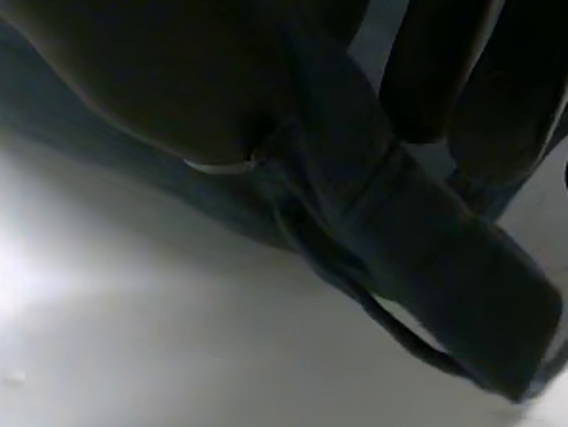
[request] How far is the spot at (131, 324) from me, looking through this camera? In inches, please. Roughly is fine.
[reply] 7 inches
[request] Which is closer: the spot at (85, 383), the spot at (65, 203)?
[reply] the spot at (85, 383)
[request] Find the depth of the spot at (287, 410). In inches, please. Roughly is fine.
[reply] 7 inches
